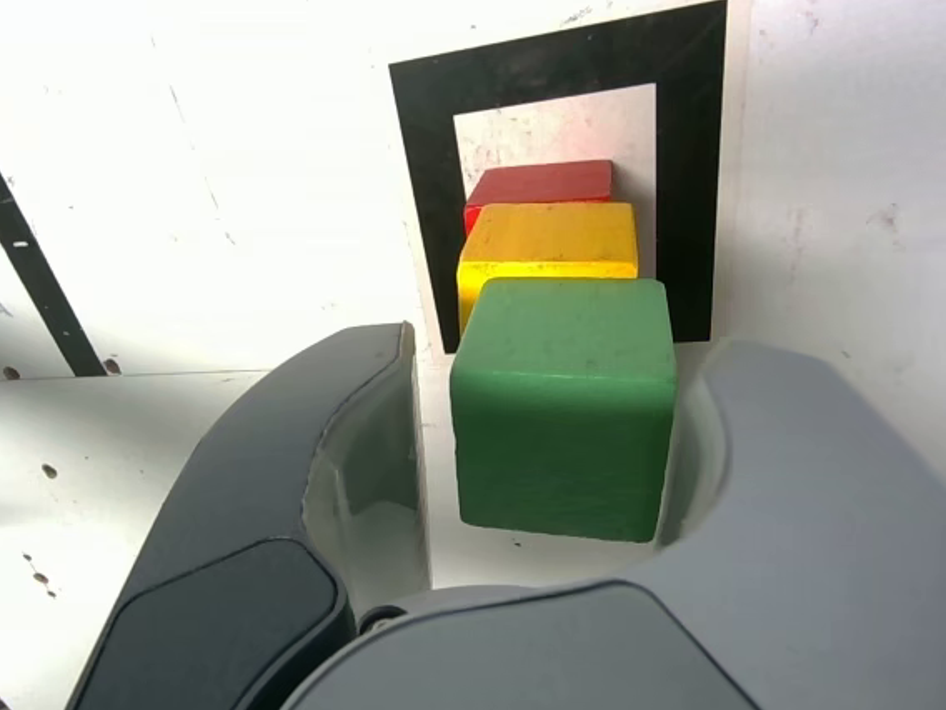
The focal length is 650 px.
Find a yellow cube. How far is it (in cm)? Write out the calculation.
Pixel: (552, 240)
Endpoints: (458, 269), (637, 257)
Span in pixels = √((637 - 458)² + (269 - 257)²) = 179 px
Real span ≈ 4.0 cm
Depth = focal length · real span / span in pixels = 650 · 4.0 / 179 = 14.5 cm
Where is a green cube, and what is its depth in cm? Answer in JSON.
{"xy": [563, 377], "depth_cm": 11.2}
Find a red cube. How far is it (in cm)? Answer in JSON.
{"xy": [555, 182], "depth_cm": 19.2}
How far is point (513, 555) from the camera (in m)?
0.317
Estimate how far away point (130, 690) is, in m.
0.062
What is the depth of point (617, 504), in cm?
11.9
